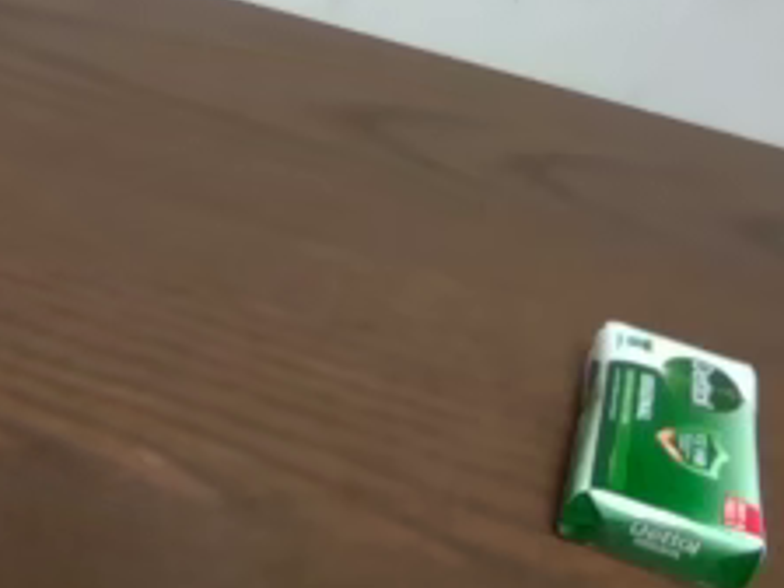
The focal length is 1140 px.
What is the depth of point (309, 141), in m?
0.51
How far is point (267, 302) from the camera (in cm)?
40.5
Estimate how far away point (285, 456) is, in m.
0.34
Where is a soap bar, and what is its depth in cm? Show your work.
Position in the image: (659, 491)
Endpoints: (580, 427), (756, 486)
Apparent size = sqrt((756 - 580)^2 + (486 - 427)^2) = 186 px
Actual size: about 5.5 cm
Depth = focal length * actual size / apparent size = 1140 * 5.5 / 186 = 33.7 cm
